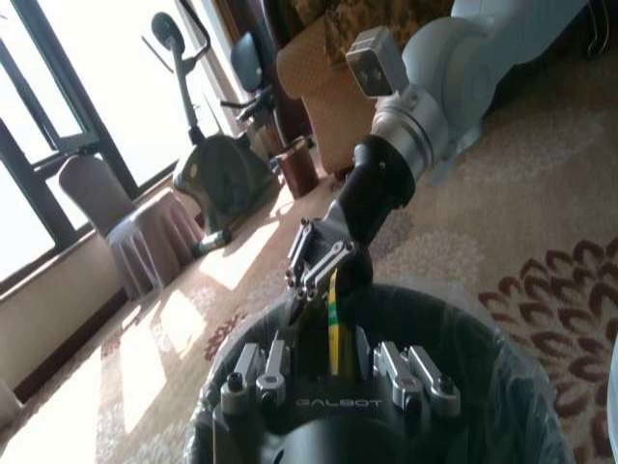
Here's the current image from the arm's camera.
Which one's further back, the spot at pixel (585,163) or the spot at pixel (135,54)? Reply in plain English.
Comparing how far the spot at pixel (585,163) and the spot at pixel (135,54) are from the camera, the farther is the spot at pixel (135,54).
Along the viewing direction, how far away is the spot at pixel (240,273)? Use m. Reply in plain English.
From where the picture was taken, the spot at pixel (240,273) is about 1.7 meters away.
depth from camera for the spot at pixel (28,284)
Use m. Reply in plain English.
Relative to the camera, the spot at pixel (28,284) sits at a depth of 2.0 meters.
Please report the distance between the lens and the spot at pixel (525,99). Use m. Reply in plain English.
From where the picture was taken, the spot at pixel (525,99) is about 1.4 meters away.
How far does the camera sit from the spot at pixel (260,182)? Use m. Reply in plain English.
The spot at pixel (260,182) has a depth from the camera of 2.8 meters.
